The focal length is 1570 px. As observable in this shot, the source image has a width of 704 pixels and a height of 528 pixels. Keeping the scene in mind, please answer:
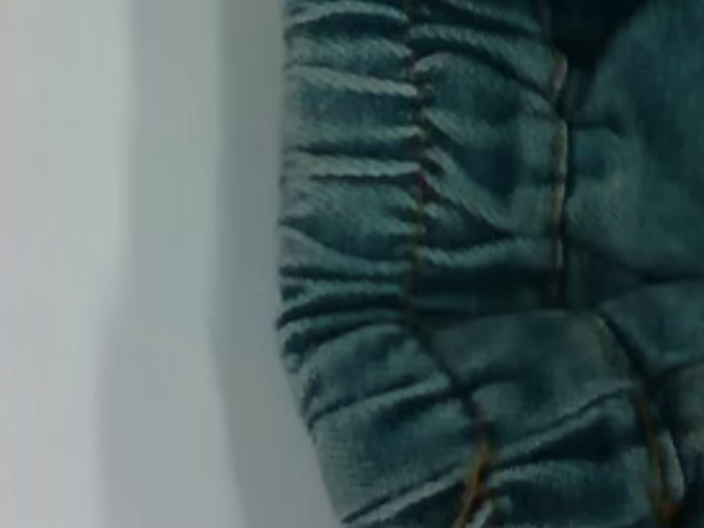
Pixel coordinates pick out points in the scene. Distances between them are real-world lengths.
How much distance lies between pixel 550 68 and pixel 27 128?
77 mm

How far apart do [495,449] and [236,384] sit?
3.8 centimetres

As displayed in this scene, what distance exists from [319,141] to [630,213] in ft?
0.164

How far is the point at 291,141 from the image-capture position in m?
0.229

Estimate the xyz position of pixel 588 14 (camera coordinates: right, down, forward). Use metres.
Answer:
(0.037, -0.040, 0.246)

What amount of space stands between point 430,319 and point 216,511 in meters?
0.041

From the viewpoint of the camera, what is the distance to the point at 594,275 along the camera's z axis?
0.785ft

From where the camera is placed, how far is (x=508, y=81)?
23.5 centimetres

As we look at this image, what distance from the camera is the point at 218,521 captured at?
224 mm

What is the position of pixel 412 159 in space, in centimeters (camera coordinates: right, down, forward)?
(0.9, -1.5, 23.1)

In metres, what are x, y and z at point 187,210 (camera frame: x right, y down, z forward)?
(-0.024, -0.008, 0.230)

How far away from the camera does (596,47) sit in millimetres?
243

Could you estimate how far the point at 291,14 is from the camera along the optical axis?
0.229 m

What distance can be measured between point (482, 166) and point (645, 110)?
3.0cm

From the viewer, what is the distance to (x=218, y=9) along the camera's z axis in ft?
0.774

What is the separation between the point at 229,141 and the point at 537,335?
54 mm

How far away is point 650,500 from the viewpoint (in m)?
0.225

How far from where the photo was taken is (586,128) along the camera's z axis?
239 mm
